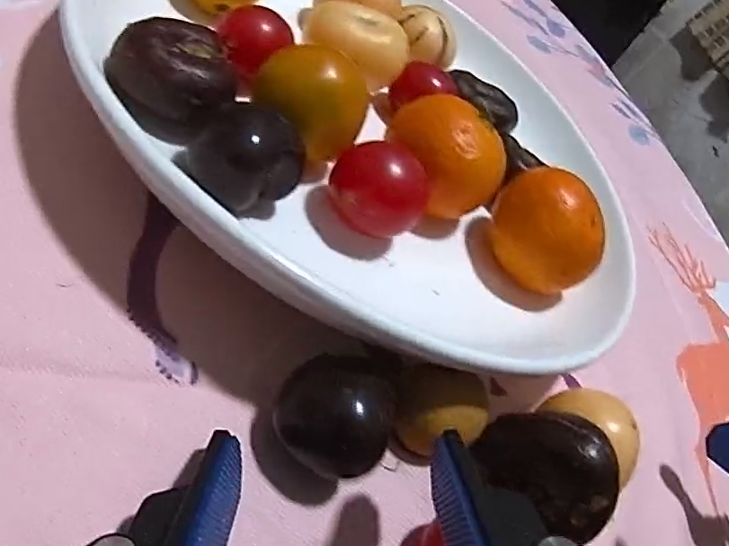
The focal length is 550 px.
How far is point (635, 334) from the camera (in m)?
0.266
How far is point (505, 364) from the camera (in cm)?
13.3
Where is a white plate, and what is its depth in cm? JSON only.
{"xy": [430, 296], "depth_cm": 17.9}
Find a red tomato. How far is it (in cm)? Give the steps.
Pixel: (379, 182)
Edge pixels: (358, 144), (402, 232)
Span in the image = sqrt((402 - 358)**2 + (232 - 144)**2) = 98 px
Real span ~ 2.9 cm
Depth = focal length * real span / span in the image = 550 * 2.9 / 98 = 16.3 cm
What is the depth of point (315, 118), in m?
0.157
